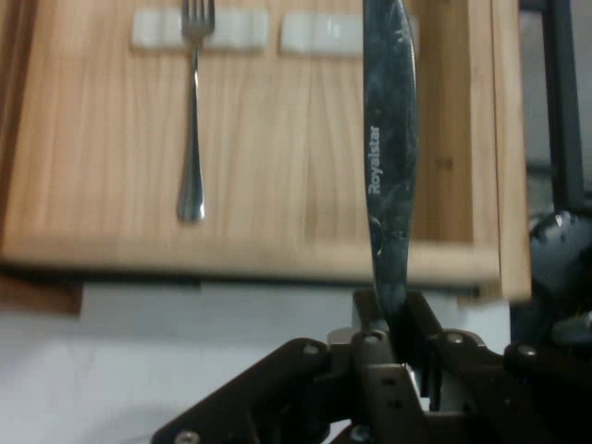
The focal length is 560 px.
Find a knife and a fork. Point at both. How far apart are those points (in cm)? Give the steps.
Knife: at (389, 57), depth: about 15.4 cm
Fork: at (198, 22), depth: about 46.8 cm
Offset in the image plane: about 16.1 cm
Depth offset = 46.8 - 15.4 = 31.4 cm
Straight-line distance = sqrt(offset in the image plane^2 + depth offset^2) = sqrt(16.1^2 + 31.4^2) = 35.3 cm
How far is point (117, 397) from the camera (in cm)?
41.5
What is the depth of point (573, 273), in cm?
77.4
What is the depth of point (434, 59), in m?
0.457
